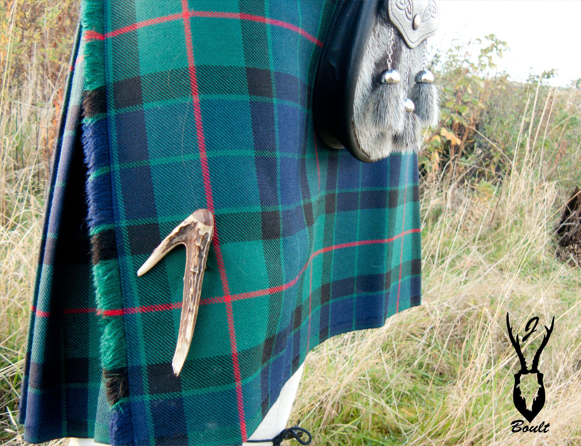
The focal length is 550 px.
Question: Jaw opening for the deer antler at 192,275? Reply in plain English.
Answer: Width-wise, the deer antler at 192,275 comes in at 4.7 cm.

Question: Jaw opening for the fur tassel at 388,107? Reply in plain English.
Answer: Width-wise, the fur tassel at 388,107 comes in at 2.8 cm.

Question: The silver chain at 390,47 — depth? Reply in plain English.
Answer: The depth at the silver chain at 390,47 is 50.5 cm.

Question: If you measured the silver chain at 390,47 with a tape, what would you get along its longest side? Reply in plain English.
Answer: The estimated length of the silver chain at 390,47 is 4.0 cm.

Question: How far does the deer antler at 192,275 extend at its longest? Reply in plain English.
Answer: The actual length of the deer antler at 192,275 is close to 11.7 cm.

